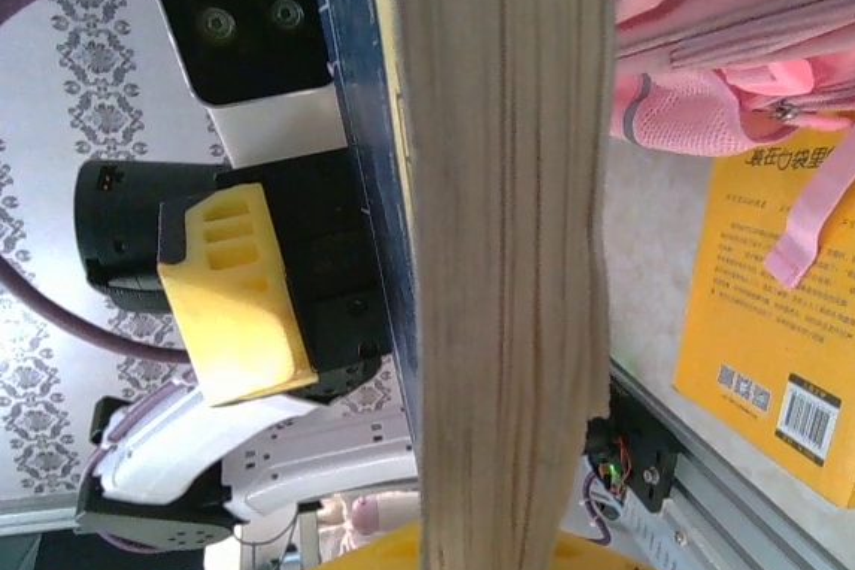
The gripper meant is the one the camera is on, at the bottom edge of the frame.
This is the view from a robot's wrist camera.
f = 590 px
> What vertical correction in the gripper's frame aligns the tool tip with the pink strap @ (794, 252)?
0.023 metres down.
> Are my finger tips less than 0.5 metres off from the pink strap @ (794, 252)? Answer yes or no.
Yes.
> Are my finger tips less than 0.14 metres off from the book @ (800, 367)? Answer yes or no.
No.
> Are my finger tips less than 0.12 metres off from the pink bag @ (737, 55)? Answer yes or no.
No.
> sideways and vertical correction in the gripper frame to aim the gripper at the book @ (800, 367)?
0.171 metres right, 0.079 metres down.
